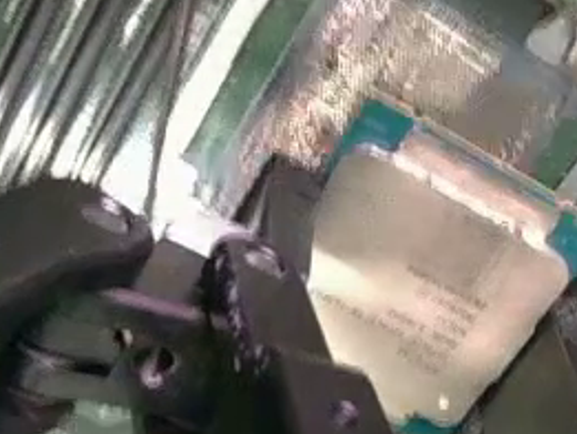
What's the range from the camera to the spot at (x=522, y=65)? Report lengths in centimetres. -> 16.4 cm
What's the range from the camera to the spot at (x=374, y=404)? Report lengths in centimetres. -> 9.1 cm
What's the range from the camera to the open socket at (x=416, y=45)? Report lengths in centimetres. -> 16.4 cm
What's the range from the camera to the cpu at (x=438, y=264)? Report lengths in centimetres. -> 14.5 cm
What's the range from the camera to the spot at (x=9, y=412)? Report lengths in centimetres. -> 10.1 cm
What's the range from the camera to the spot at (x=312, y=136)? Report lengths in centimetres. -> 17.0 cm
